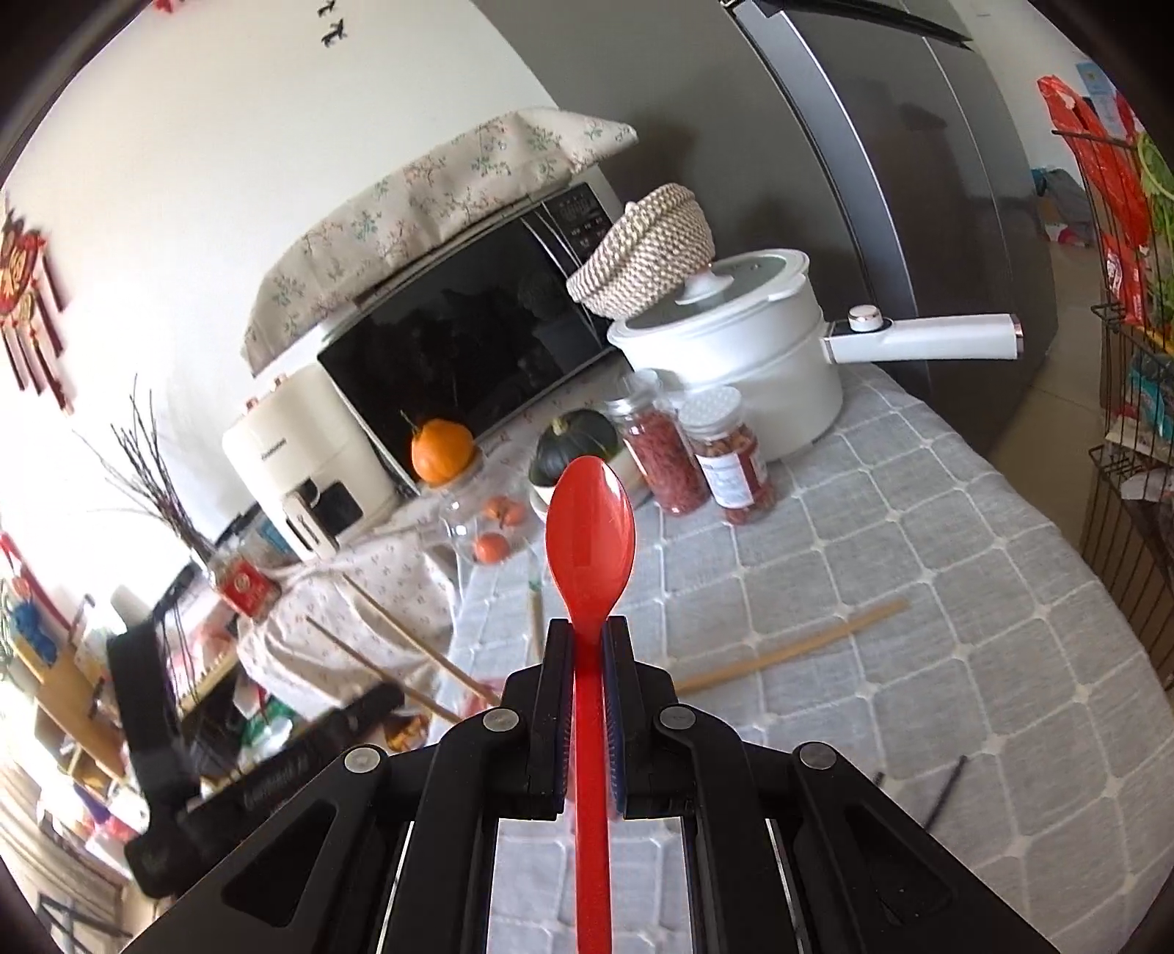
What width must the gripper clear to close on the squash at pixel (442,445)? (in cm) A rough figure will do. Don't use digits.
=> Eight centimetres.
Out of the red spoon at pixel (588,521) and the squash at pixel (442,445), which one is the farther away?
=> The squash.
